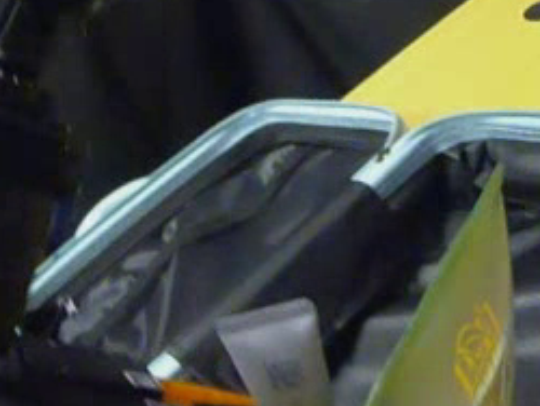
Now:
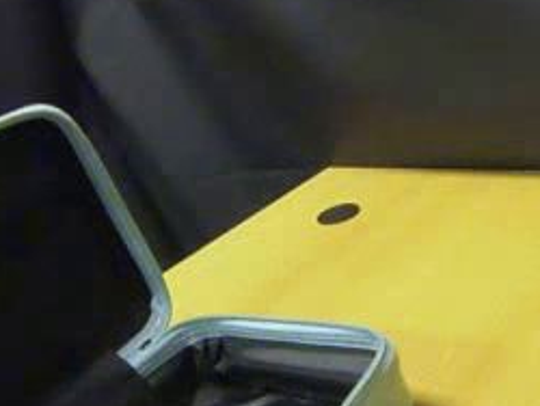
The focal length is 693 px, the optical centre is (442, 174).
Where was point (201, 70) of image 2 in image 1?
out of view
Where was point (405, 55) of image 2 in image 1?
out of view
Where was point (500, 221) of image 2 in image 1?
out of view
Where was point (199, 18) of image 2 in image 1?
out of view
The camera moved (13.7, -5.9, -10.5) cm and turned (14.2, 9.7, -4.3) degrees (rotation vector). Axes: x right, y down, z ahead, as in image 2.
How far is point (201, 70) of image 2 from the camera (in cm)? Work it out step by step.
Same point in image 1: out of view, so can't triangulate
Depth by eye ≈ 96.1 cm
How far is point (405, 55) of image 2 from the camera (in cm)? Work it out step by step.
Same point in image 1: out of view, so can't triangulate
Depth by eye ≈ 79.9 cm
